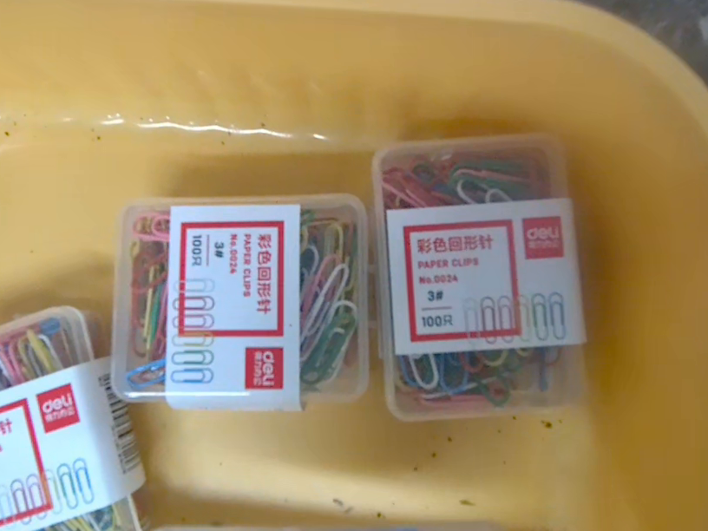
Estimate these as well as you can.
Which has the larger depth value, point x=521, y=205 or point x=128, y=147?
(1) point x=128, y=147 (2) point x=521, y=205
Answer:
(1)
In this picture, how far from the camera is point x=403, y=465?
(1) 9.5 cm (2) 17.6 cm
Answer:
(2)
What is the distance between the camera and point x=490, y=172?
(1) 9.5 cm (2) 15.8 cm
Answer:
(2)
